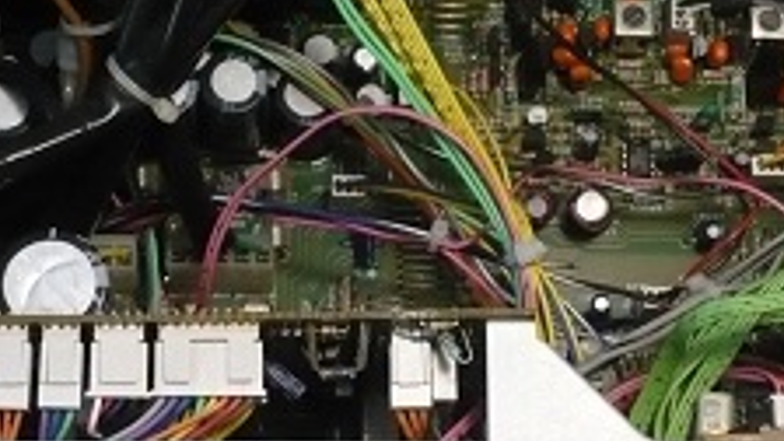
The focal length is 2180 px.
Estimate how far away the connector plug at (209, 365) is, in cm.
42.4
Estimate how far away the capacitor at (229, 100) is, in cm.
55.0
